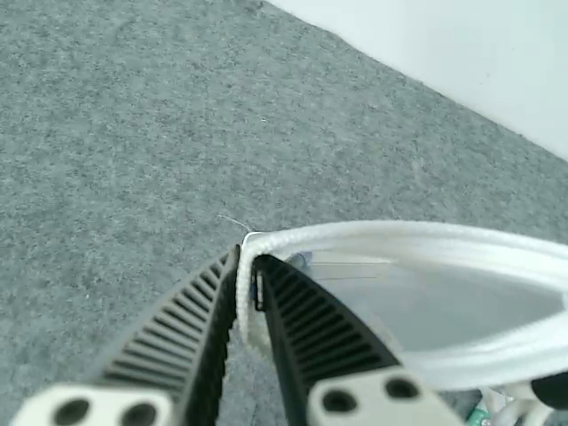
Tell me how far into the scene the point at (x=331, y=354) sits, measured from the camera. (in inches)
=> Around 3.5 in.
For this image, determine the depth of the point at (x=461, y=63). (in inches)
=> Around 17.6 in.
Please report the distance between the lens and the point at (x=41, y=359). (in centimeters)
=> Around 25.9 cm.
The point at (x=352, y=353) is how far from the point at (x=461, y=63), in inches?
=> Around 17.7 in.
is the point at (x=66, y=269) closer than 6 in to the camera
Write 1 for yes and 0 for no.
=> 0
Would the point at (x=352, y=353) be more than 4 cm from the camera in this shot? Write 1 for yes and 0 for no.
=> 1
